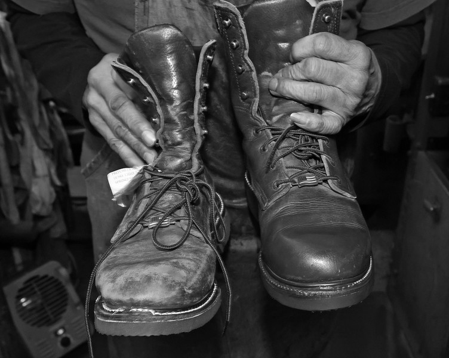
What distance is the boot sole at pixel x=156, y=318 from the camera at in millimeters? Roughly is fine. Answer in JSON. -> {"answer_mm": 614}
how far between the boot sole at pixel x=156, y=318 and the paper tag on boot at pixel x=125, y=183
In millimeters, please. Roughly is fine. Answer in JSON. -> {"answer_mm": 164}
Distance from camera: which is greater, the paper tag on boot or the boot toe cap at pixel x=156, y=276? Answer in JSON. -> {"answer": "paper tag on boot"}
What's the range from the camera to the point at x=115, y=45 in millimeters? Roughly is fine. Answer in JSON. -> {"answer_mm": 874}
